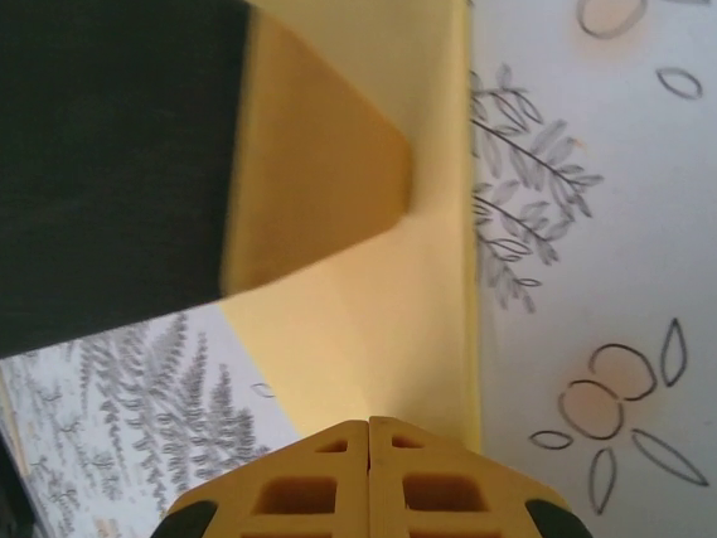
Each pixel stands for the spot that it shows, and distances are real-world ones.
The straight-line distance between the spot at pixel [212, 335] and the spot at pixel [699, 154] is 12.6 centimeters.
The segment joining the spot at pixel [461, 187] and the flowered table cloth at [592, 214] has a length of 2.2 centimeters.
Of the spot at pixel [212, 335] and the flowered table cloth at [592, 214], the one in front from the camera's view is the flowered table cloth at [592, 214].
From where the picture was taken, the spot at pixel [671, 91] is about 6.4 centimeters away.
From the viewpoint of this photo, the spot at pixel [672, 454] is 6.9 centimeters away.
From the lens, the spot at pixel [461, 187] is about 8.6 centimeters away.
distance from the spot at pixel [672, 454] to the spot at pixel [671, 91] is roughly 5.0 centimeters
